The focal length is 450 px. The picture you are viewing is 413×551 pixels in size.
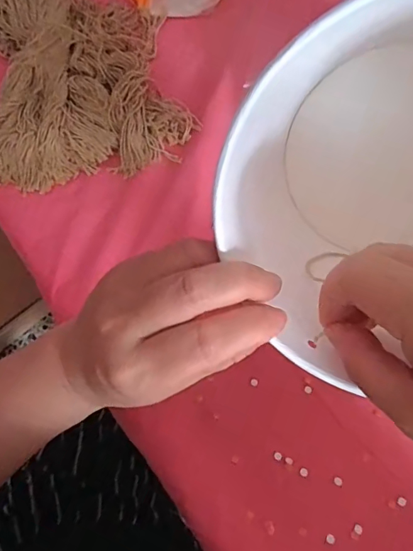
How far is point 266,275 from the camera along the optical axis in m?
0.199

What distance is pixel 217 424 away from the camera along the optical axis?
32.9 centimetres

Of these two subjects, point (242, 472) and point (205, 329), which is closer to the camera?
point (205, 329)

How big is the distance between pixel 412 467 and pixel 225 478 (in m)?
0.126

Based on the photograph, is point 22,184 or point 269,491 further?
point 22,184

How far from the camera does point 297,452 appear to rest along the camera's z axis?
32.1 cm

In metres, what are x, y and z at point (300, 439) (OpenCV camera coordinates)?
(0.065, 0.114, 0.325)

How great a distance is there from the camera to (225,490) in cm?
31.2

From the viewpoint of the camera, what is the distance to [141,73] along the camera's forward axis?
0.434 m

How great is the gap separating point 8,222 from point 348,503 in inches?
13.78

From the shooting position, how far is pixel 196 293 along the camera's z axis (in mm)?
178

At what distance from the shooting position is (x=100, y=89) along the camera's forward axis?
43.4cm

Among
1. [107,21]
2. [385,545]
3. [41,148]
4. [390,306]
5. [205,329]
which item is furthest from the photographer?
[107,21]

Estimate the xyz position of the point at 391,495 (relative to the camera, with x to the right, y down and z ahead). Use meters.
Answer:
(0.121, 0.144, 0.312)

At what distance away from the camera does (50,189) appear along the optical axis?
0.420m

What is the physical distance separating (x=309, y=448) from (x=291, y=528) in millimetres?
51

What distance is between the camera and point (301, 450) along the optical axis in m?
0.322

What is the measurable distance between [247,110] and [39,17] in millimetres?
418

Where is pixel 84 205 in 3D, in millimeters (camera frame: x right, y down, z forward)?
(-115, -66, 418)

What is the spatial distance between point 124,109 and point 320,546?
388 mm

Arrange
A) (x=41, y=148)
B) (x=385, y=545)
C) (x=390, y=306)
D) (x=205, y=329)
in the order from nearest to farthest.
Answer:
(x=390, y=306) < (x=205, y=329) < (x=385, y=545) < (x=41, y=148)

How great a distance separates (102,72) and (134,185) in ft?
0.427

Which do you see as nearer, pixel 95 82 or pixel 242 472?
pixel 242 472
